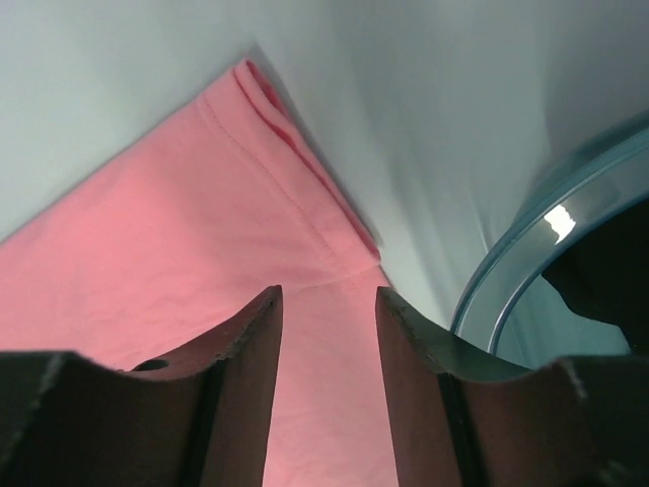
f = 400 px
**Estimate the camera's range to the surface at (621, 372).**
~3.3 centimeters

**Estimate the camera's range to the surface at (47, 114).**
~19.3 centimeters

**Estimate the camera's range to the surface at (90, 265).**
~23.5 centimeters

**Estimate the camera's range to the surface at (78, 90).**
~18.3 centimeters

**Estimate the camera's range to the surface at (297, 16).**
~14.9 centimeters

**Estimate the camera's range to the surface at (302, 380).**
~24.8 centimeters

